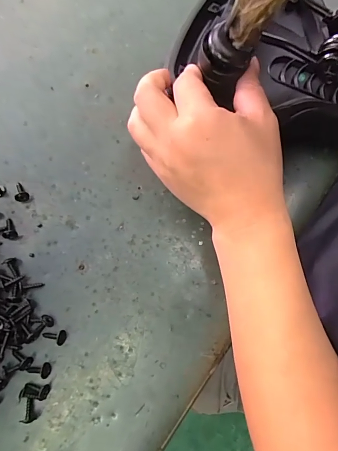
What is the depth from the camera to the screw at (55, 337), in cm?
29.4
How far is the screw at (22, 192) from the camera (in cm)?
32.5
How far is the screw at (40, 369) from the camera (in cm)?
28.6
